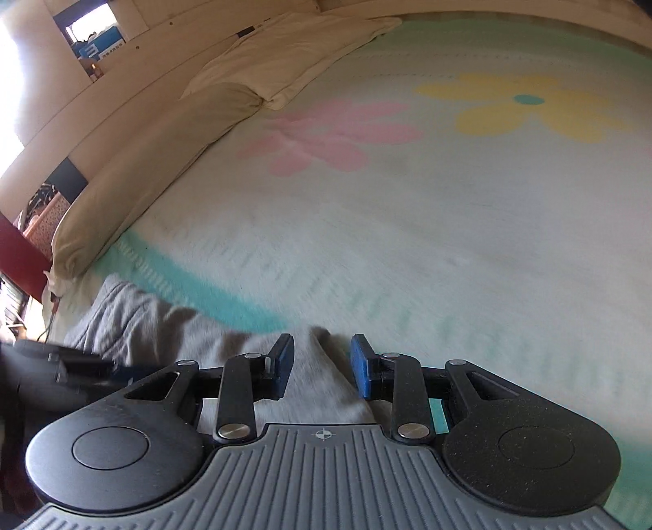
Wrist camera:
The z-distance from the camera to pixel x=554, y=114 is 30.1 centimetres.
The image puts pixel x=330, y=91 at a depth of 56.1 centimetres.
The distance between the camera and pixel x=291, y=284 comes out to 27.8 centimetres.
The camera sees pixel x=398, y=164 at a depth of 34.8 centimetres.
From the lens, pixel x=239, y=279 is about 30.3 centimetres away.
